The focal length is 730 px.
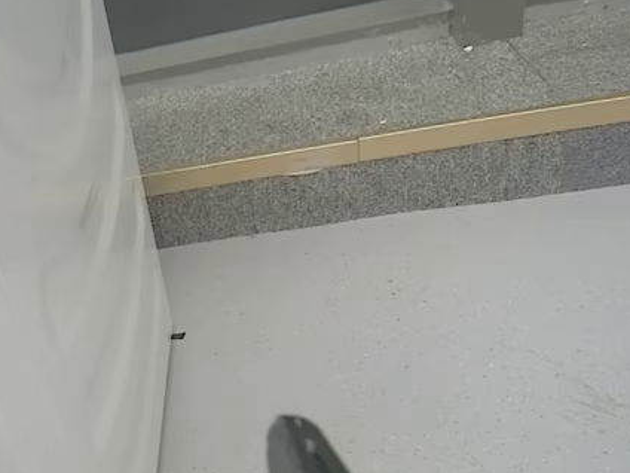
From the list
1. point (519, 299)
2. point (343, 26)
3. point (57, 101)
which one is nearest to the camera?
point (57, 101)

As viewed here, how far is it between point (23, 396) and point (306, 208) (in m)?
0.690

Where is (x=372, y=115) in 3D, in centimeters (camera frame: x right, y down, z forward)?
(6.5, -15.2, 101.4)

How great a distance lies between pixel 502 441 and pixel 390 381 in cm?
12.1

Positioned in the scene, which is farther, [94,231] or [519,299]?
[519,299]

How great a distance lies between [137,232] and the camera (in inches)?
26.61

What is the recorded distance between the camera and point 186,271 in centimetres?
96.4

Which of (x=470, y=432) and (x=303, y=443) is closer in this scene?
(x=303, y=443)

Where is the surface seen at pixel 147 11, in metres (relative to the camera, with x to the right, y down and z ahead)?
(-0.255, -0.343, 1.138)

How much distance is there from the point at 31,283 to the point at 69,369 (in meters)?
0.073

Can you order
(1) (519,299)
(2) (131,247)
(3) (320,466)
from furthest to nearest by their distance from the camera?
(1) (519,299)
(2) (131,247)
(3) (320,466)

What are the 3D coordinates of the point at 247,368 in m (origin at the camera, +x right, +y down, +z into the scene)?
(-0.072, 0.142, 0.794)

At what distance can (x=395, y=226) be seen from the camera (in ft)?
3.325

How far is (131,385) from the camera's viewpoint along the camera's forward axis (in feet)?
1.927

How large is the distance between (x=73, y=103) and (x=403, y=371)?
1.451 feet

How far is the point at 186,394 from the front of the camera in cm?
76.1

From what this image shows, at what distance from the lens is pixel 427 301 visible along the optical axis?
2.879 feet

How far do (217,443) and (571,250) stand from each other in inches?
18.85

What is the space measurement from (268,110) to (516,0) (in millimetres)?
356

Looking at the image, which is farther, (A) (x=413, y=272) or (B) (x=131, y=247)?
(A) (x=413, y=272)

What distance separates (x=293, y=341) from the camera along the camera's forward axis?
0.830 meters

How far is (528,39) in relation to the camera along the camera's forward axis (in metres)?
1.118

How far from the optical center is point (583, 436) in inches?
27.57
